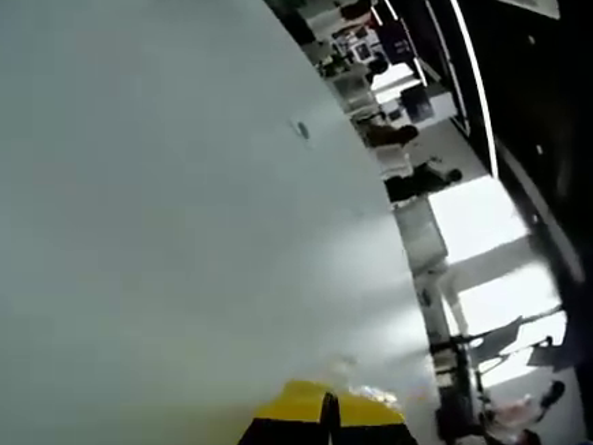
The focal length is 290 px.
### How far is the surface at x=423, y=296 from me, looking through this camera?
2230 mm

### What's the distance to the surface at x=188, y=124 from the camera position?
225 mm

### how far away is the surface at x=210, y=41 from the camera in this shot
315 mm

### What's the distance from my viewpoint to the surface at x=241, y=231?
237 mm

